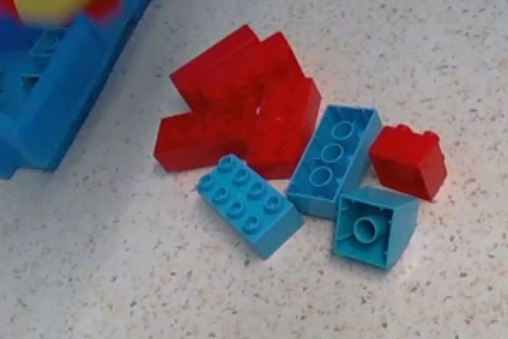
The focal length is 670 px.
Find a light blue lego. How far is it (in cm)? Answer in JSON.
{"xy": [262, 216], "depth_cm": 36.8}
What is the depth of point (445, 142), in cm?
36.9
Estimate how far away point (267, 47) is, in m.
0.426
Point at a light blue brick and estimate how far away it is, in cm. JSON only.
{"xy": [377, 220], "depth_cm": 33.2}
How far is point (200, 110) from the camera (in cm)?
43.1
